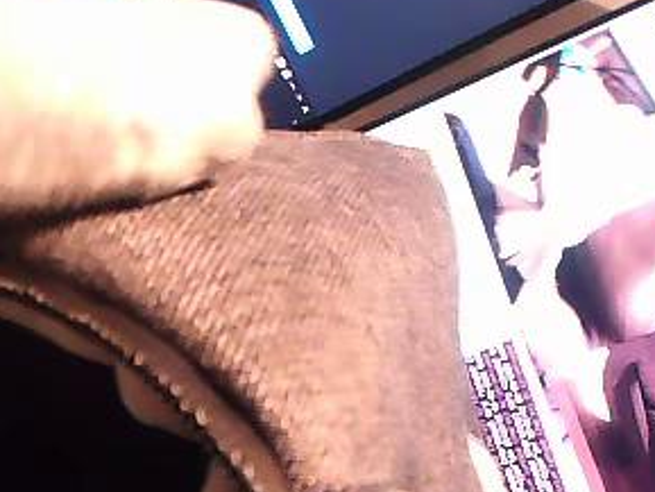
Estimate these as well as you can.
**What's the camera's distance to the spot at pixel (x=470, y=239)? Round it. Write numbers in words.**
Sixty-two centimetres

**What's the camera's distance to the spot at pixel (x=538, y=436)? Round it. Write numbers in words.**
Fifty-nine centimetres

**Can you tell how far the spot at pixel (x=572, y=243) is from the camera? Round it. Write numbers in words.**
Sixty centimetres

